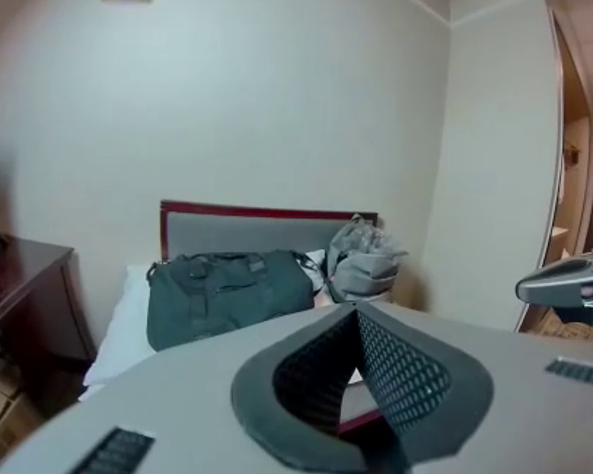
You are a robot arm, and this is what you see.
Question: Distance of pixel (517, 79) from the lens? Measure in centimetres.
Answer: 53.6 centimetres.

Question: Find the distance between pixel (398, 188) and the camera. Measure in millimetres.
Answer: 1042 millimetres.

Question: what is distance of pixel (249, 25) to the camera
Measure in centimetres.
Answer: 63.1 centimetres.

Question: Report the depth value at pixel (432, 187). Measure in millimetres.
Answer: 1118 millimetres.

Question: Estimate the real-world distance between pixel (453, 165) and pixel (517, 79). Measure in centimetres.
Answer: 59.0 centimetres.

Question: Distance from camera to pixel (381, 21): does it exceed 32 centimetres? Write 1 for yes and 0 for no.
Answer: 1

